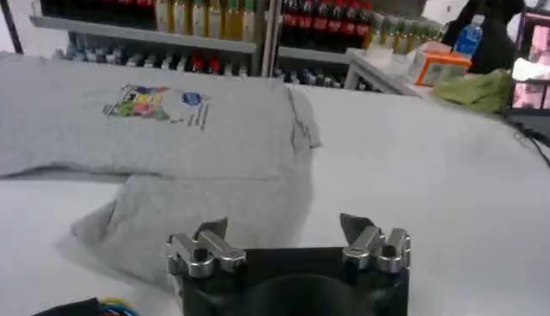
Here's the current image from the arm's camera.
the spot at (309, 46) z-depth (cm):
135.8
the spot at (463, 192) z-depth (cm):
37.7
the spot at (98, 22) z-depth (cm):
116.3
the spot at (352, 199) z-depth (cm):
32.8
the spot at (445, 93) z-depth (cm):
75.6
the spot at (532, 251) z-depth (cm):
29.7
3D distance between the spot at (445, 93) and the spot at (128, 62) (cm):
127.0
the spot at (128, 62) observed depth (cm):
130.3
